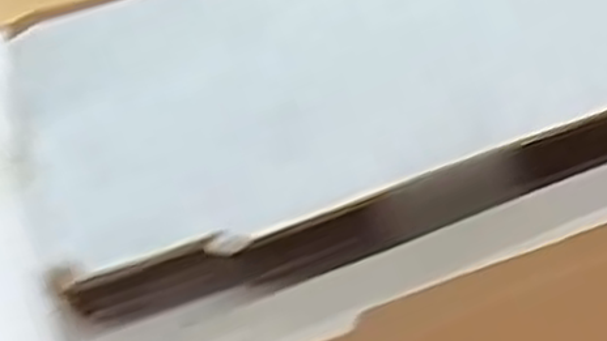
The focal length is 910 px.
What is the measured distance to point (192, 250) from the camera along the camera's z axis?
0.42m

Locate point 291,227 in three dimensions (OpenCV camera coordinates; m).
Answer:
(-0.005, 0.026, 0.421)

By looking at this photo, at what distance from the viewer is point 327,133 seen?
1.413 feet

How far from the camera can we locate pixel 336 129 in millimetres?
431

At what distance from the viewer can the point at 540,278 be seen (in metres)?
0.62

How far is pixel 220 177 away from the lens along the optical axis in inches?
16.82

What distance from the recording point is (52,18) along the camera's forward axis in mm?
510

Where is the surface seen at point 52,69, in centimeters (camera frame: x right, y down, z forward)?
(-12.7, -5.2, 49.1)

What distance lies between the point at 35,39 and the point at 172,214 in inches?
5.80

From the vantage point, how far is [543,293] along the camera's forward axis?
2.046ft

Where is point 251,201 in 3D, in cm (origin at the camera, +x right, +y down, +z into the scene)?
(-2.2, 1.4, 42.2)

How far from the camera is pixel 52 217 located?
1.462ft

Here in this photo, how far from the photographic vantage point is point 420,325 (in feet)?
2.06
